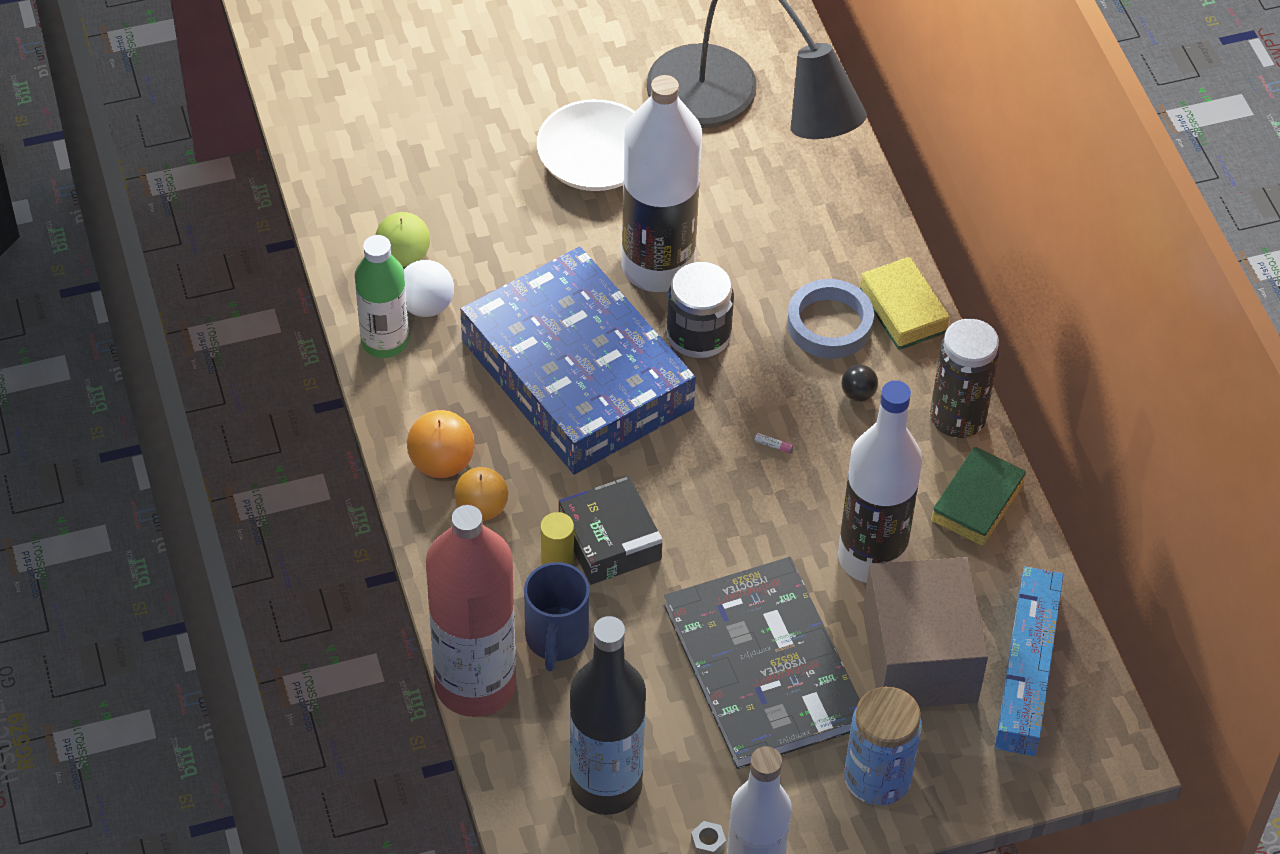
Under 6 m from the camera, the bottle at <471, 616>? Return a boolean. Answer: true
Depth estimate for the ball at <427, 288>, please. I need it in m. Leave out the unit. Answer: 3.38
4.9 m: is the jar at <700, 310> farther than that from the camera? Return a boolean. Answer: false
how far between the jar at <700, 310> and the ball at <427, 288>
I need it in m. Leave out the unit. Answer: 0.32
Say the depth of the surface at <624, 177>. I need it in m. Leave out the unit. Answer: 3.34
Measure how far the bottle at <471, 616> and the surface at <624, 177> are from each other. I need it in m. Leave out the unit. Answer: 0.64
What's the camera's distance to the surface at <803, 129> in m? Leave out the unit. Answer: 3.32
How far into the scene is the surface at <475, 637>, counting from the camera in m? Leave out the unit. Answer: 2.98
